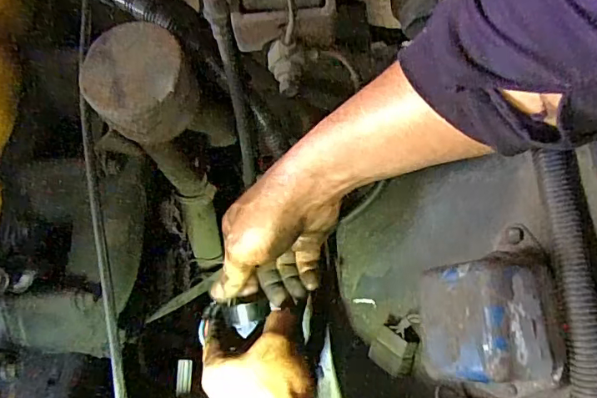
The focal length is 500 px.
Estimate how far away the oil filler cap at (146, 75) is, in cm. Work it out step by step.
Edge pixels: (140, 21), (140, 144)
Physical size ≈ 9.7 cm
Size in pixels = 144 − 21 = 123 px
Distance = focal length × physical size ÷ size in pixels = 500 × 9.7 ÷ 123 = 39.4 cm
